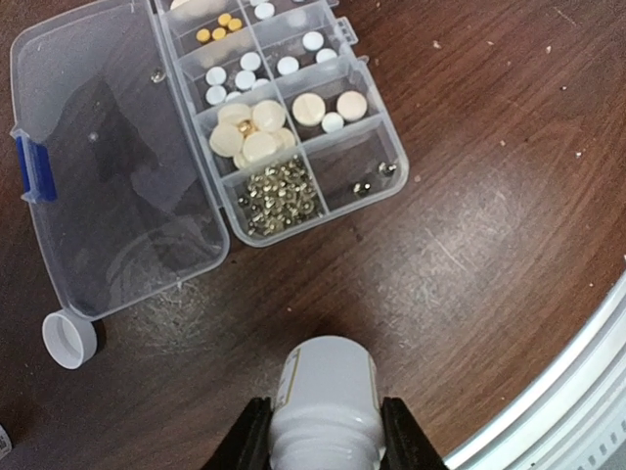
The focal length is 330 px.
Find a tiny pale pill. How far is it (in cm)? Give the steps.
Position in the image: (309, 107)
Endpoints: (292, 110), (325, 110)
Apparent size = 325 - 292 = 33 px
Real size ~ 1.2 cm
Distance = focal length * real size / apparent size = 330 * 1.2 / 33 = 12.0 cm
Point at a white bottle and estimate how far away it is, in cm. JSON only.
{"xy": [327, 421], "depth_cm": 7.2}
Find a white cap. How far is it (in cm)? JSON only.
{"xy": [70, 338], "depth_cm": 13.2}
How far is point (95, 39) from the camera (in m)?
0.12
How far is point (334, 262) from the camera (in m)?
0.13
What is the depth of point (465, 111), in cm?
12.2
